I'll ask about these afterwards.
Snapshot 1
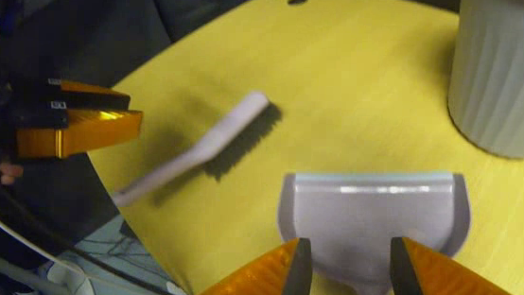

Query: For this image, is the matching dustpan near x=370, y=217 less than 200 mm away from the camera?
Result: no
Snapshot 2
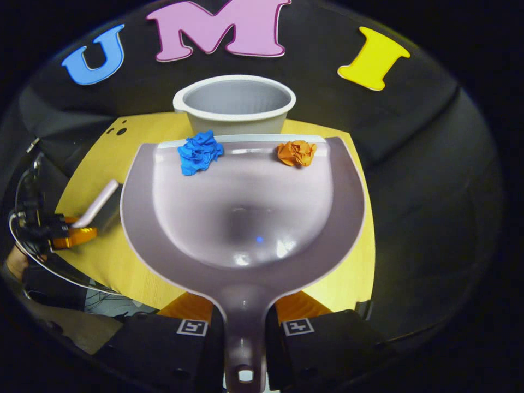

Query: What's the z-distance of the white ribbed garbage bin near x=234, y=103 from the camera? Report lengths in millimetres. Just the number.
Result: 390
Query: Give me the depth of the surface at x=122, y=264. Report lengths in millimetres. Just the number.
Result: 290
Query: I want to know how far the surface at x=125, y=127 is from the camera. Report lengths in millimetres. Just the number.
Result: 566
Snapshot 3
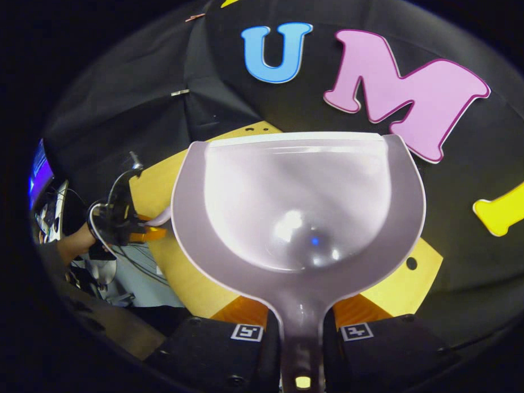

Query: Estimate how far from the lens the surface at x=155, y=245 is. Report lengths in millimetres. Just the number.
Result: 480
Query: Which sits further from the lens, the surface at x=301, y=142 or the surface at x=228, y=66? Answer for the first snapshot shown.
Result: surface at x=228, y=66
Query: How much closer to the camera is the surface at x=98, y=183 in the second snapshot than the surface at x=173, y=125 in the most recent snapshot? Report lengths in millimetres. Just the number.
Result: 551
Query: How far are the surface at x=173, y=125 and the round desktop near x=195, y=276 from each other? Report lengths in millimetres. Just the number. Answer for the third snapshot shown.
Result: 969
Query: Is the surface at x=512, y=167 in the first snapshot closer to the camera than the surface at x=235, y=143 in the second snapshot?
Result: no
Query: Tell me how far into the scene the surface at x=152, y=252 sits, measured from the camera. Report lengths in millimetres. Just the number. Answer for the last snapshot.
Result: 465
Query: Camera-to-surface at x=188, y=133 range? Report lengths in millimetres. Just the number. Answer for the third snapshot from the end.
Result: 476
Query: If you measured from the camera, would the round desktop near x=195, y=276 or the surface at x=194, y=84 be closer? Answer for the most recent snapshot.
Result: round desktop near x=195, y=276
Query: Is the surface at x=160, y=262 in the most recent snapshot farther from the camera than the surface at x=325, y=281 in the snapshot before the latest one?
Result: yes
